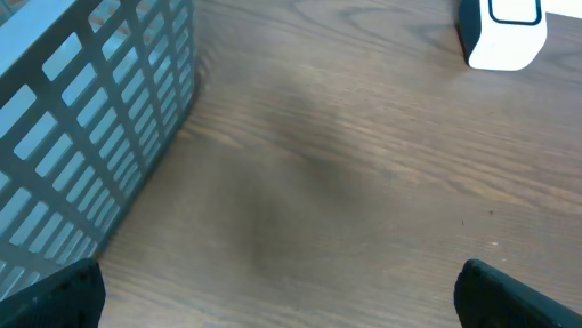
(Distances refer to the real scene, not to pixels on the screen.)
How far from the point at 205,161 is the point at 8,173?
0.810ft

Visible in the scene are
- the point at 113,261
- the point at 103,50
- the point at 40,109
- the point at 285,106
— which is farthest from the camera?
the point at 285,106

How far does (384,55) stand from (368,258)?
0.28 metres

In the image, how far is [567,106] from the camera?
50.9 cm

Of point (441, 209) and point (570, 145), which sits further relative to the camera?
point (570, 145)

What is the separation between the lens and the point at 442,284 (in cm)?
38.7

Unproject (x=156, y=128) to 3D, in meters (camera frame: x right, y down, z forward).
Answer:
(-0.124, -0.033, 0.337)

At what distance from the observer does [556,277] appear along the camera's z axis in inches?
15.86

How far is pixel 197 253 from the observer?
0.37 metres

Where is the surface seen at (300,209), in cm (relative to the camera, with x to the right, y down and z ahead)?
(1.0, 4.9, 40.5)

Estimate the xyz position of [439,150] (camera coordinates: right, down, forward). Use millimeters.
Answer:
(180, -17, 456)

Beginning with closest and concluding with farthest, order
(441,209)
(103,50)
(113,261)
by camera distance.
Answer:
(103,50) → (113,261) → (441,209)

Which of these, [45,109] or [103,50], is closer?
[45,109]

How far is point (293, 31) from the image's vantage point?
517mm

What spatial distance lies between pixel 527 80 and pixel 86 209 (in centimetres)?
56.5

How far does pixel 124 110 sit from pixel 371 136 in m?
0.29

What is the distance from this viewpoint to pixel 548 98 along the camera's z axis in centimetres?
51.1

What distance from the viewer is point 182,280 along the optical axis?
1.188ft

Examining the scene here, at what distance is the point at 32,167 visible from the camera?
0.19 metres

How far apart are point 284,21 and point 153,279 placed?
37.8cm

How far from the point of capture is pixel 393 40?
529 millimetres

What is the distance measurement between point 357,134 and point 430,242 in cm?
14.7
